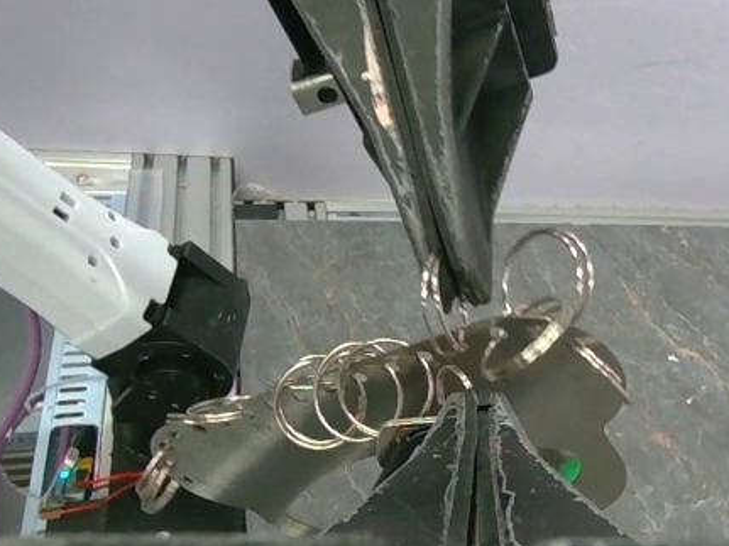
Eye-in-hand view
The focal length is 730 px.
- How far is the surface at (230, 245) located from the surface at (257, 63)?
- about 16.5cm
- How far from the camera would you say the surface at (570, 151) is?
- about 78.9cm
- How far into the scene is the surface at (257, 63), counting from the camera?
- about 68.8cm
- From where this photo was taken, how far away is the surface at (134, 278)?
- about 41.3cm
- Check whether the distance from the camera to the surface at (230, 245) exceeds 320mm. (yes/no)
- yes
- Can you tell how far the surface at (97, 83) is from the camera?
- about 68.9cm
